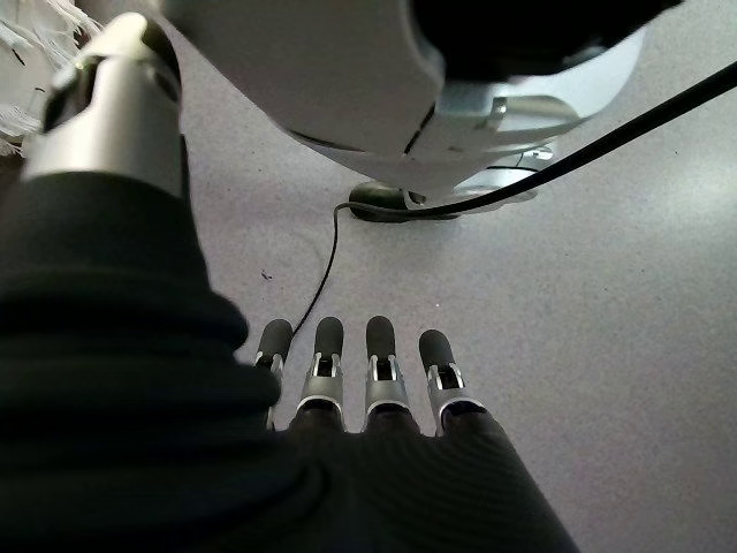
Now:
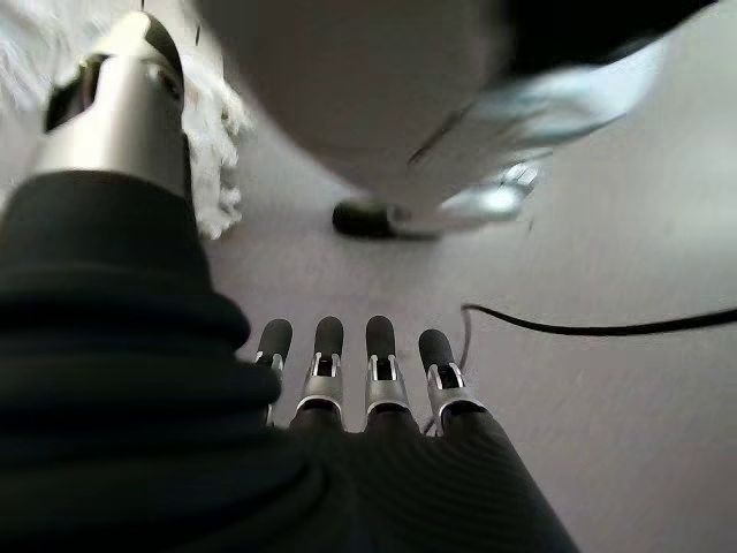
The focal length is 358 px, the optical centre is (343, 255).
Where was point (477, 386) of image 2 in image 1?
[339, 305]
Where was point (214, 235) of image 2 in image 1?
hidden
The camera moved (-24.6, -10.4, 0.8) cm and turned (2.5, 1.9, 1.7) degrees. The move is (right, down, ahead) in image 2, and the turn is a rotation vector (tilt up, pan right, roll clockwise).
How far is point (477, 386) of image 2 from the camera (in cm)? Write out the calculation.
In image 1: (339, 305)
Lens distortion: small
With the camera's turn undone = (339, 305) rotated by (-2.5, -1.9, -1.7) degrees = (329, 321)
Parallax in x = 329 - 477 = -148 px
Pixels from centre = 329 - 343 = -14 px
Depth = (focal length * move right - pixels from centre * move ahead) / parallax = (358 * (-24.6) - (-14) * 0.8) / (-148) = (-8806.8 - (-11.2)) / (-148) = -8795.6 / (-148) = 59.4 cm
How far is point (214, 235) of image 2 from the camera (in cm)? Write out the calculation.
In image 1: hidden, so can't triangulate
Depth ~ 56.1 cm
